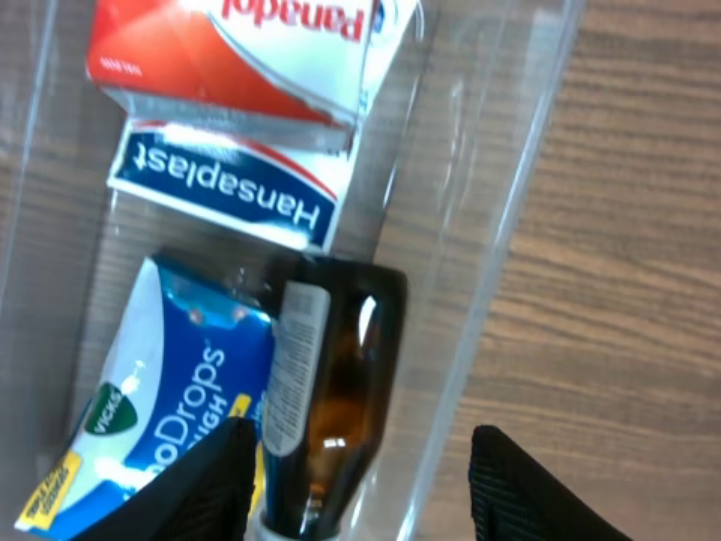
How much space is there between your fingertips and the dark bottle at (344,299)? In centimetres, please. Roughly is fine. -> It's 6 centimetres.
tcp to the container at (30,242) along the approach axis, how far
In centimetres, please. Roughly is fine. -> 11 centimetres from the fingertips.
Figure out whether the container lies left or right of the hand. -> Left, judging by the image.
